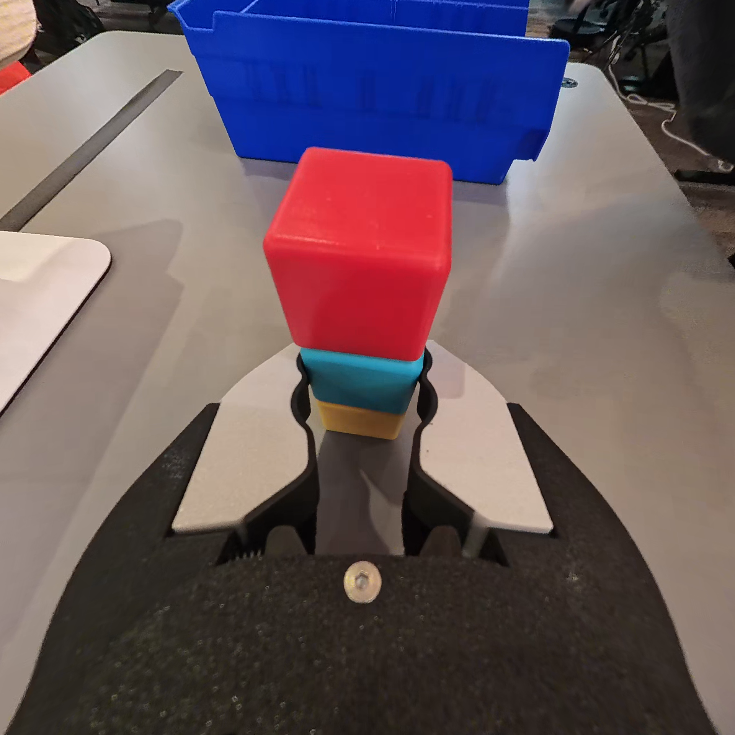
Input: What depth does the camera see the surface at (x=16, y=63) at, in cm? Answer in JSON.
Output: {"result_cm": 111.5}
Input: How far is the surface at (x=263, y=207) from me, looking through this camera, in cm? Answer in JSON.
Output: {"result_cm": 27.3}
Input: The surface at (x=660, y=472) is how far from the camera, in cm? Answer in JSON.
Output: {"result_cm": 16.7}
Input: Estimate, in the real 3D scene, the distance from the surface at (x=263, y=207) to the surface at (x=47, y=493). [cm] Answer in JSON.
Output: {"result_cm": 24.6}
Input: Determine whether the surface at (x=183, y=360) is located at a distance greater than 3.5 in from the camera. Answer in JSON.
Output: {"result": true}
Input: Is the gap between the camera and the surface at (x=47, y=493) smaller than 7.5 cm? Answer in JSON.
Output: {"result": false}
